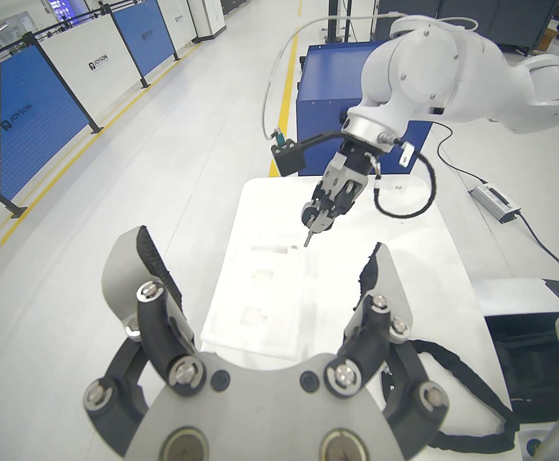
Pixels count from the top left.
> Please report the distance between the lens and pixel (145, 203). I need it in feet. Round it. Don't use digits.
Six feet
> What's the distance to pixel (45, 355) from the camera position (feet)? Round it. Don't use digits.
Four feet
> In terms of depth, which comes first from the camera: pixel (485, 381) or pixel (191, 52)?
Pixel (485, 381)
> What margin of depth does pixel (168, 48) have over pixel (48, 127) (feet)? Round it. Don't use digits.
Six feet
> depth of pixel (280, 10)
I need it in feet. Round it. Don't use digits.
Nineteen feet
> Say how far pixel (48, 127) is from pixel (145, 203). I need it in feet. Round it. Don't use digits.
Six feet
> need distance pixel (168, 48) to pixel (280, 10)
I need it in feet. Round it. Don't use digits.
Fourteen feet
